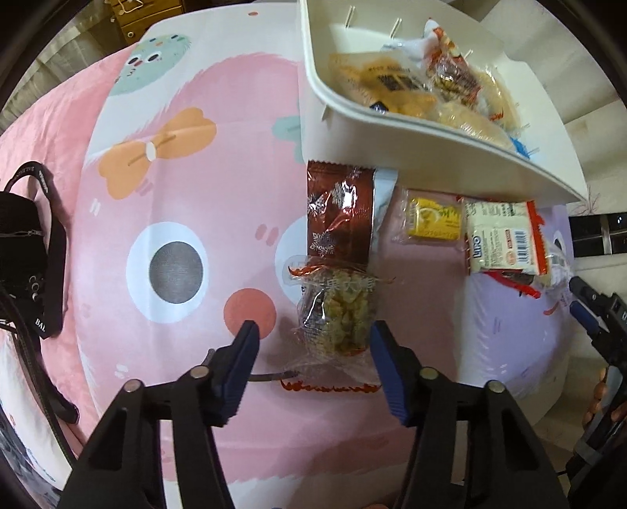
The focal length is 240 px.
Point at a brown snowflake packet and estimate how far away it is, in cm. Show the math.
Position in the image: (340, 191)
Edges: (307, 213), (372, 214)
Size in the image = sqrt((372 - 307)**2 + (214 - 213)**2) = 65 px
True size ~ 3.6 cm
Distance from the camera = focal length * true size / size in the image = 240 * 3.6 / 65 = 13.3 cm
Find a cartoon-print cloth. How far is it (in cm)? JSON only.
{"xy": [190, 219], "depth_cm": 14.6}
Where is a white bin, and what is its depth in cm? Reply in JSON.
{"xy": [432, 156], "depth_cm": 10.6}
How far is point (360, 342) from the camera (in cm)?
12.7
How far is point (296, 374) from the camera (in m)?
0.149
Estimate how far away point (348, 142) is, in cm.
9.8
